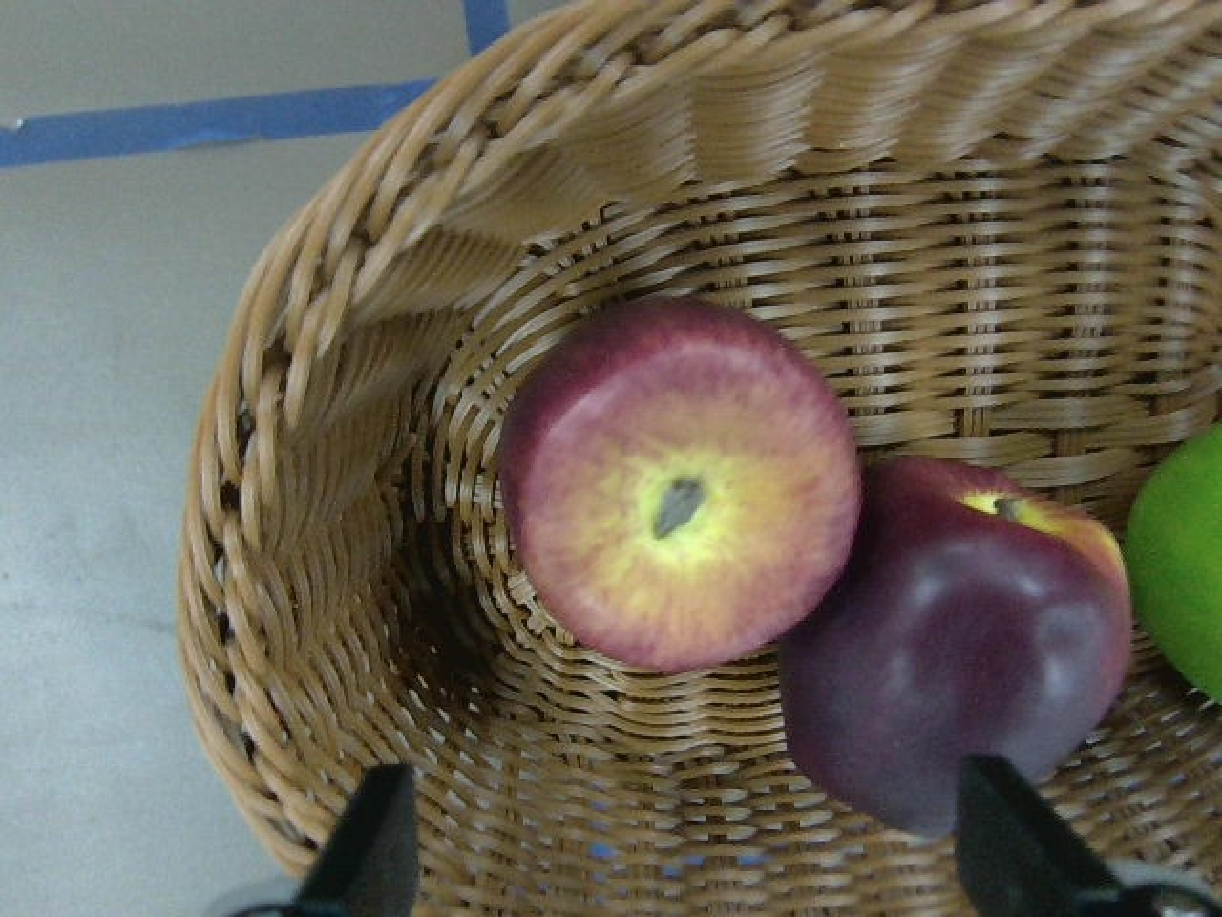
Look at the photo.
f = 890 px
Tell me the width of the red apple seen at 680,476 in the real world.
A. 3.8 centimeters
B. 26.5 centimeters
C. 7.3 centimeters
D. 13.9 centimeters
C

Which is at a greater distance from the camera, the green apple seen at 1173,535 or the red apple seen at 680,476?
A. the green apple
B. the red apple
A

Based on this photo, what's the distance between the green apple seen at 1173,535 and the red apple seen at 680,476?
A. 27.5 centimeters
B. 14.1 centimeters
C. 53.5 centimeters
B

